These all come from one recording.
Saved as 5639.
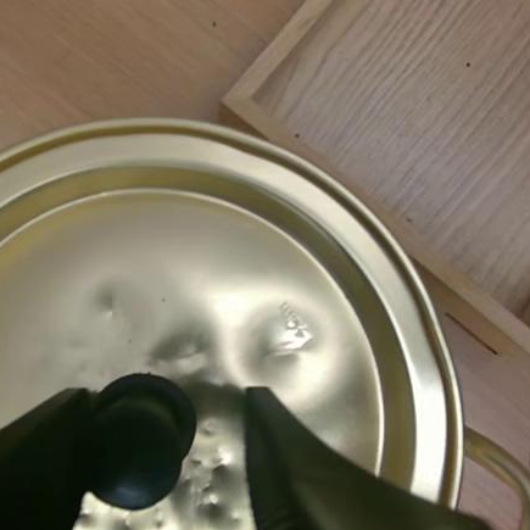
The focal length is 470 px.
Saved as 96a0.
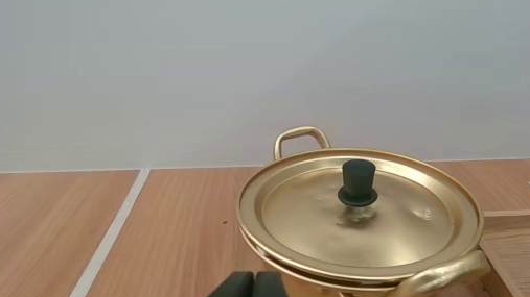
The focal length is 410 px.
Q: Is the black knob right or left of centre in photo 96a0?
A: right
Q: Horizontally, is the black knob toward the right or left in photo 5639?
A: left
